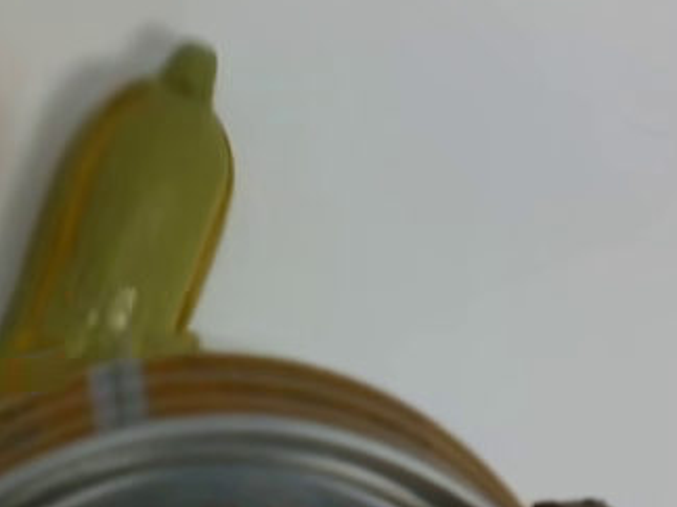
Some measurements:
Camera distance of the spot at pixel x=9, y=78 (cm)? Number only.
34.9
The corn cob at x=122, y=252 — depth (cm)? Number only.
31.0
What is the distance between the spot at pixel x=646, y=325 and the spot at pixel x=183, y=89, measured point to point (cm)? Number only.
14.7
